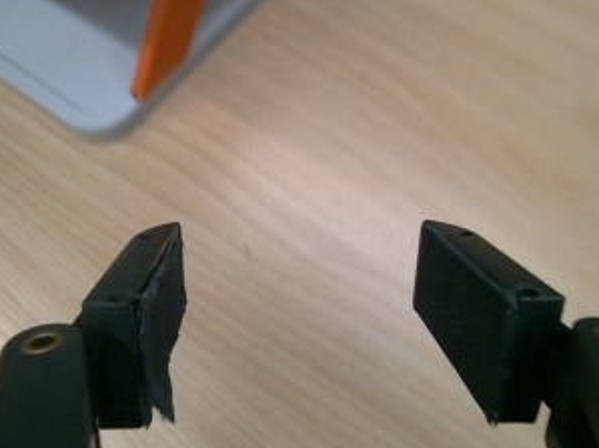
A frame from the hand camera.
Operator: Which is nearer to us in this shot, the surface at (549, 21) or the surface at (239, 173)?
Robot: surface at (239, 173)
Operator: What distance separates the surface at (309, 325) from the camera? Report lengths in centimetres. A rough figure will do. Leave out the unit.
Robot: 20
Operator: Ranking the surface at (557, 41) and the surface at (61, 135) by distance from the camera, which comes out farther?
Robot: surface at (557, 41)
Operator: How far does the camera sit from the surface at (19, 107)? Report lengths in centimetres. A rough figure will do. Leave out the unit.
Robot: 22
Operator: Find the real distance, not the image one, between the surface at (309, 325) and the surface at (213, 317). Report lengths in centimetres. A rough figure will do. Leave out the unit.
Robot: 4
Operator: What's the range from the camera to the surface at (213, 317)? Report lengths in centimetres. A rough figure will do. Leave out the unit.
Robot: 19
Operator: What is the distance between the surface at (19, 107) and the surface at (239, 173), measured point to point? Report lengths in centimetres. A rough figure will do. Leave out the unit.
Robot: 12
